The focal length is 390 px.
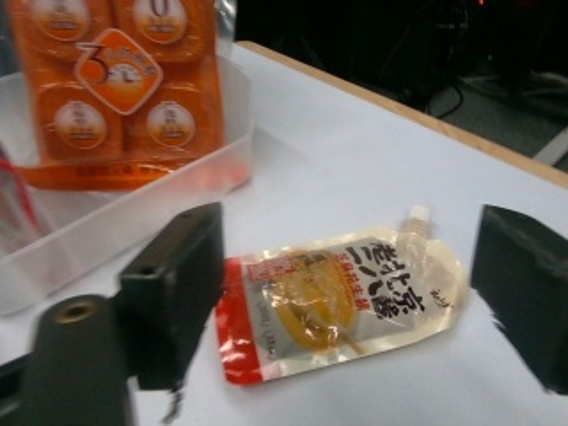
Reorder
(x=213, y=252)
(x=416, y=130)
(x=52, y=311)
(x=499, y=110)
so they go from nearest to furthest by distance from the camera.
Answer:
(x=52, y=311) < (x=213, y=252) < (x=416, y=130) < (x=499, y=110)

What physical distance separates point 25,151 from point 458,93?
1767mm

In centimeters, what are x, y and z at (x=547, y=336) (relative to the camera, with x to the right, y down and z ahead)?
(4.9, 2.3, 6.8)

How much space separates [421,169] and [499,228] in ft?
0.904

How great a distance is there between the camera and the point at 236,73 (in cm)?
30.8

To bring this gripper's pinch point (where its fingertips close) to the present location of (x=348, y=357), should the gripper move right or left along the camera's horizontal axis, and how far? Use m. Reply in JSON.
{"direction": "right", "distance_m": 0.021}

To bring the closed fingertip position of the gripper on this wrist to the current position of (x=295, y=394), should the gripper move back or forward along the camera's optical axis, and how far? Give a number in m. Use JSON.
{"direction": "forward", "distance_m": 0.100}

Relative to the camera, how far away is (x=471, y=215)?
30.1 centimetres

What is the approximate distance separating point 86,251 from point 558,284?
26.8 centimetres

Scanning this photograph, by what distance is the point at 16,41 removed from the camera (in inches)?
11.62

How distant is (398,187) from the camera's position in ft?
1.083

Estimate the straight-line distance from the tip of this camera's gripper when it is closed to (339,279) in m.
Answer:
0.138

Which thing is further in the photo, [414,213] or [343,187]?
[343,187]

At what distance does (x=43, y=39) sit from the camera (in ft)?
0.950

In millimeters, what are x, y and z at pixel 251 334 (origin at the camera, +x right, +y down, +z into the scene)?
(-18, 69, 220)

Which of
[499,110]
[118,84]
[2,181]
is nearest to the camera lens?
[2,181]

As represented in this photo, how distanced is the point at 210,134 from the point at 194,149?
0.019 metres

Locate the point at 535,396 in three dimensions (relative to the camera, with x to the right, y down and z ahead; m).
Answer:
(0.137, 0.100, 0.200)

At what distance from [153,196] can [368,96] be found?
0.315 metres

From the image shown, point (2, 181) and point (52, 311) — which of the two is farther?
point (2, 181)

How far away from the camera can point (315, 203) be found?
1.055 ft

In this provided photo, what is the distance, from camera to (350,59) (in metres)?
1.547

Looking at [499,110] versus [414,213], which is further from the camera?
[499,110]

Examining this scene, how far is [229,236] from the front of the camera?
0.985 ft

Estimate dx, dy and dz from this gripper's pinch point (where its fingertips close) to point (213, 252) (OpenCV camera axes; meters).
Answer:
(-0.033, 0.003, -0.019)

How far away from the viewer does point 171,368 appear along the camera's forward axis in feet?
0.244

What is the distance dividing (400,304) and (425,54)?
56.60 inches
